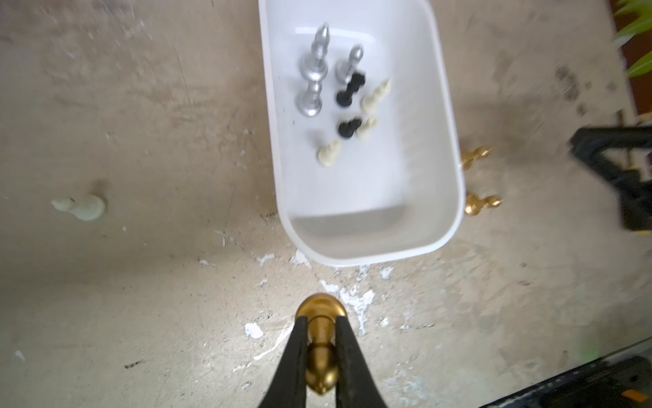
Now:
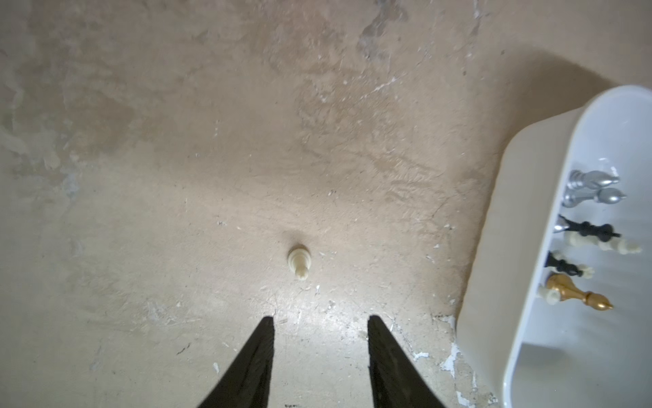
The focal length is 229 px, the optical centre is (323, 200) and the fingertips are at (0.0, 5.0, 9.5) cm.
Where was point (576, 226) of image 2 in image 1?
[346, 89]
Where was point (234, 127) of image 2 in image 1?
out of view
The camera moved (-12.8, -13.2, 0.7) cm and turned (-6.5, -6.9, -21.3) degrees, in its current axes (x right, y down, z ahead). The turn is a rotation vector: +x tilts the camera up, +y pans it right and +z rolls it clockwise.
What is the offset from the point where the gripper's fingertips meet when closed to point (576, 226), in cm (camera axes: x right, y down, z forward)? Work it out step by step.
Match in image 1: (346, 89)
Lens distortion: small
Corrected for the turn = (346, 89) rotated by (6.5, 6.9, 21.3) degrees = (424, 75)
Parallax in x = 424 - 576 = -152 px
Pixels from centre = 424 - 323 = 101 px
Depth = (focal length * move right - pixels from centre * move ahead) / parallax = (229 * (-12.8) - 101 * 0.7) / (-152) = (-2931.2 - 70.7) / (-152) = -3001.9 / (-152) = 19.7 cm
Right of the camera ~ 21.9 cm
Down from the camera ~ 2.1 cm
From the fingertips = (right, down, depth) - fingertips = (21.9, 2.1, 19.7) - (0.0, 5.0, 9.5) = (21.9, -2.9, 10.2) cm
Between the fingers? no
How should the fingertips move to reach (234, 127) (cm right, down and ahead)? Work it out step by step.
Match in image 1: out of view, so can't triangulate
Depth by eye ~ 18.1 cm
Right of the camera ~ -7.0 cm
Down from the camera ~ -5.4 cm
From the fingertips = (right, down, depth) - fingertips = (-7.0, -5.4, 18.1) - (0.0, 5.0, 9.5) = (-7.0, -10.4, 8.6) cm
Between the fingers? no
